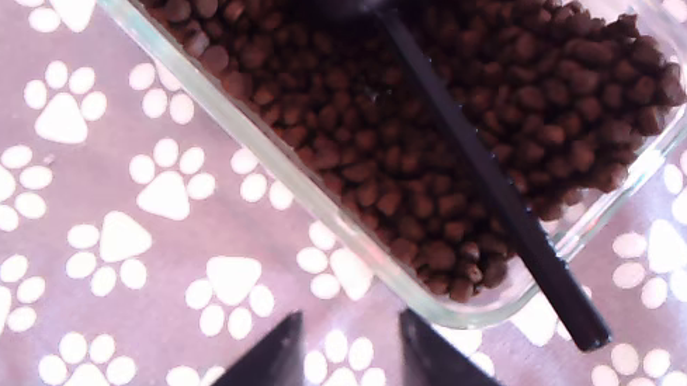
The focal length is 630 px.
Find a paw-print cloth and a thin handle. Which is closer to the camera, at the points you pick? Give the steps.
Paw-print cloth: at (83, 249), depth ≈ 24.6 cm
Thin handle: at (579, 315), depth ≈ 17.0 cm
Comparison: 17.0 < 24.6
Closer: thin handle
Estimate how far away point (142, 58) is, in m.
0.254
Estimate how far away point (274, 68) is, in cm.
22.3
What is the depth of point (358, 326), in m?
0.244
